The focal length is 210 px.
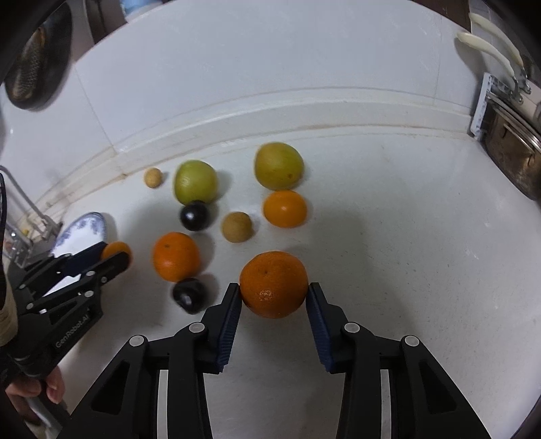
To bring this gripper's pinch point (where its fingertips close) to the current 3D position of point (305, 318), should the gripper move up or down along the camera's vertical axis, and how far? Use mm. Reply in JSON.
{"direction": "down", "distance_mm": 23}

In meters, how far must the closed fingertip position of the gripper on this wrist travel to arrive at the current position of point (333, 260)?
0.055

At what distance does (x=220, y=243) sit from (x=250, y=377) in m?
0.114

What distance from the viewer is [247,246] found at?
0.176 metres

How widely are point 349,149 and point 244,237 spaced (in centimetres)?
18.0

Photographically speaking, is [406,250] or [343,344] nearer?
[343,344]

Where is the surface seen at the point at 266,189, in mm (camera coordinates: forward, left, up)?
(215, 8, 44)

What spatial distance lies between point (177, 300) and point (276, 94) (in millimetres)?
280

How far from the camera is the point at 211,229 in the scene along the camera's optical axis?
19.3 centimetres

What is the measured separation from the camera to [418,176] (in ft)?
0.662

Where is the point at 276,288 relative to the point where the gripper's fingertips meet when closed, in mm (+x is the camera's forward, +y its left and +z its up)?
(-27, 0, 8)

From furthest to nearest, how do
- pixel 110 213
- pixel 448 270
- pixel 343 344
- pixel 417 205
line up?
pixel 110 213 → pixel 417 205 → pixel 448 270 → pixel 343 344

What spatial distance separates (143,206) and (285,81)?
0.256 meters

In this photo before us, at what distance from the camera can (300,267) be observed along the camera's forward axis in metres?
0.112

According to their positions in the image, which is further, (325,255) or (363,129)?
(363,129)

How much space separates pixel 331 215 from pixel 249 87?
8.29 inches

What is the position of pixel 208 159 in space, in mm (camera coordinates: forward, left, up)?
(269, 91, 101)

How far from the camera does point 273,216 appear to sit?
6.68 inches

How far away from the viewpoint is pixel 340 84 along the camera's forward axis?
0.239 m

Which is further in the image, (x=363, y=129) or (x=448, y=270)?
(x=363, y=129)

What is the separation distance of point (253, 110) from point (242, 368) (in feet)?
0.970

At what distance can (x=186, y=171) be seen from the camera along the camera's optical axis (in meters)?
0.183

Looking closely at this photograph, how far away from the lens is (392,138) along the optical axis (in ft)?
0.830

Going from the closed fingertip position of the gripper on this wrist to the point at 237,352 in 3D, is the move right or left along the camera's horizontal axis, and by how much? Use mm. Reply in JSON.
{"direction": "left", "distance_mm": 26}

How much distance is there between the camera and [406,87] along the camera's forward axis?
23.1 cm

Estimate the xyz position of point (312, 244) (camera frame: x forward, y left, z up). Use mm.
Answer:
(169, -32, -10)

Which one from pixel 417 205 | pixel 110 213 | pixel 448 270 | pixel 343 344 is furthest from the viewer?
pixel 110 213
